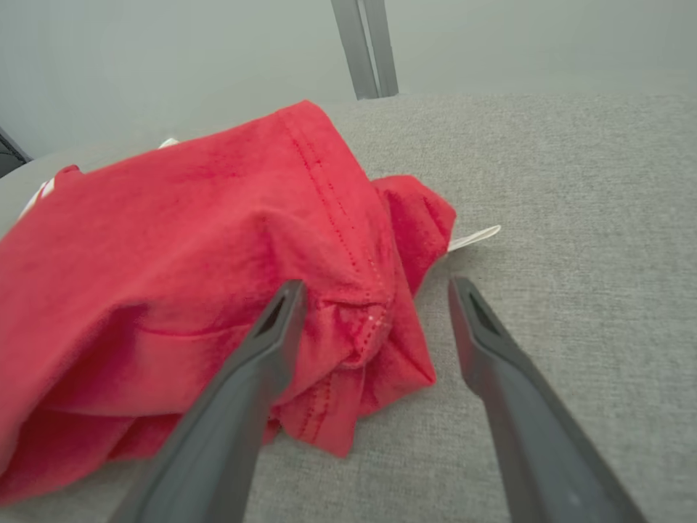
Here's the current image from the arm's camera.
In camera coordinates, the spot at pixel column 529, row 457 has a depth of 6 cm.
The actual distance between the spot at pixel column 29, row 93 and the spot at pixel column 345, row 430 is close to 110 cm.
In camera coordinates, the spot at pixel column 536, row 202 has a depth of 17 cm.
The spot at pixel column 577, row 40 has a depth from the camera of 47 cm.
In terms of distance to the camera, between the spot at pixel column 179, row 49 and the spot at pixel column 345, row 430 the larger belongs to the spot at pixel column 179, row 49.
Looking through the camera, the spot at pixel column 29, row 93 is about 81 cm away.
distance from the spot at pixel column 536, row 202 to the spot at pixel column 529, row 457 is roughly 14 cm
